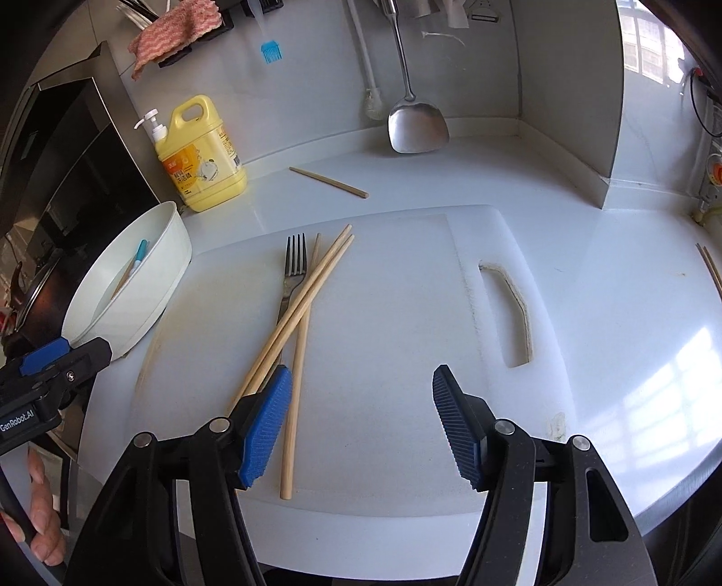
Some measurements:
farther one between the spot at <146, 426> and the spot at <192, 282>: the spot at <192, 282>
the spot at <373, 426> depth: 0.158m
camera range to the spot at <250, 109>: 0.388m
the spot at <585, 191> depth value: 0.264m
